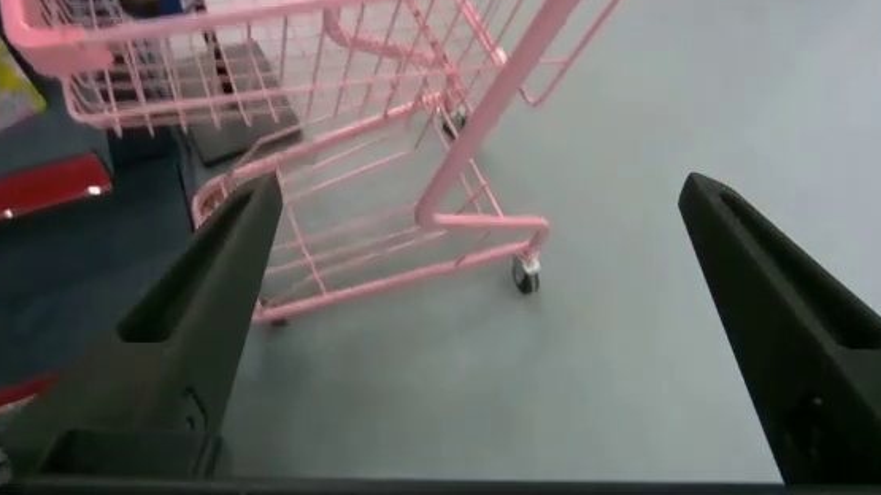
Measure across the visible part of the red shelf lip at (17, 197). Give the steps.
Physical size ≈ 4.3 cm
Edges: (11, 173), (22, 213)
Apparent size = √((22 − 11)² + (213 − 173)²) = 41 px
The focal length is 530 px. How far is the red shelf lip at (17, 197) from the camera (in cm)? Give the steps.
Depth = focal length × physical size ÷ apparent size = 530 × 4.3 ÷ 41 = 55.6 cm
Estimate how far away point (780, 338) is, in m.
0.082
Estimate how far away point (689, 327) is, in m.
1.076
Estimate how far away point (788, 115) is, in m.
1.406
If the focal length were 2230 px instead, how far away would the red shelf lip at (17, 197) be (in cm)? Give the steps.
Depth = focal length × physical size ÷ apparent size = 2230 × 4.3 ÷ 41 = 233.9 cm
